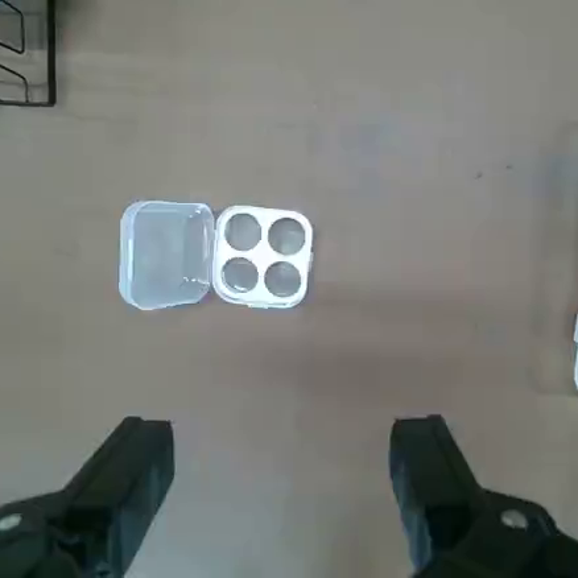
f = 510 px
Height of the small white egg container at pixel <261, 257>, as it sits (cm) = 3.1
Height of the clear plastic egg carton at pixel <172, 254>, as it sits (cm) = 11.7
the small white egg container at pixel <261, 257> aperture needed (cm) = 10.3
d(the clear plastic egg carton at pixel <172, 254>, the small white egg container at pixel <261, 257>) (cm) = 9.3
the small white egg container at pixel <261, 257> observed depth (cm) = 54.4
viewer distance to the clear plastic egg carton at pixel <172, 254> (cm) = 52.7
